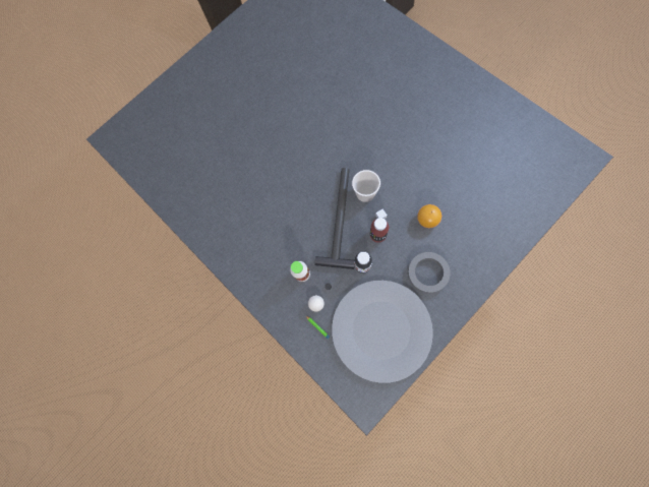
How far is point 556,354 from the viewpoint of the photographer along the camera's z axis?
1.814 m

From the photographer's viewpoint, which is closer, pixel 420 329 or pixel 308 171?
pixel 420 329

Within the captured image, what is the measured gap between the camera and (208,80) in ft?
4.115

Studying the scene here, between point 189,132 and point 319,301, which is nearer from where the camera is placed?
point 319,301

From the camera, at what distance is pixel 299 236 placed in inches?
42.93

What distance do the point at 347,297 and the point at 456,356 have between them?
109.5 centimetres

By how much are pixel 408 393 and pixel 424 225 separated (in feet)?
3.677

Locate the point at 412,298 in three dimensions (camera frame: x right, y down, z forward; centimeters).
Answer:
(23.6, 14.7, 100.6)

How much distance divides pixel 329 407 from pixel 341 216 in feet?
3.831

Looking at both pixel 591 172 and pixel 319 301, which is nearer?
pixel 319 301

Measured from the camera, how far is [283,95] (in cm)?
121.6

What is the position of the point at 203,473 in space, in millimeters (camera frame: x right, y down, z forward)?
(-579, 1107, 1808)

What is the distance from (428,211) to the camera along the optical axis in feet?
3.332

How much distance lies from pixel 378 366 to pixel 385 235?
0.344m

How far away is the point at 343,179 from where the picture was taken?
43.19 inches

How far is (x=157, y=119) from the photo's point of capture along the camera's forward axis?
48.50 inches

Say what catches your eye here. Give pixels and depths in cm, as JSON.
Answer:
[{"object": "hammer", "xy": [338, 229], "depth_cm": 106.0}, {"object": "bottle", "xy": [300, 270], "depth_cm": 95.9}, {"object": "cup", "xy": [366, 185], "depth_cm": 110.9}, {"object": "plate", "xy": [381, 331], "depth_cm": 100.0}]

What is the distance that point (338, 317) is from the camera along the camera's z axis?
3.310 feet
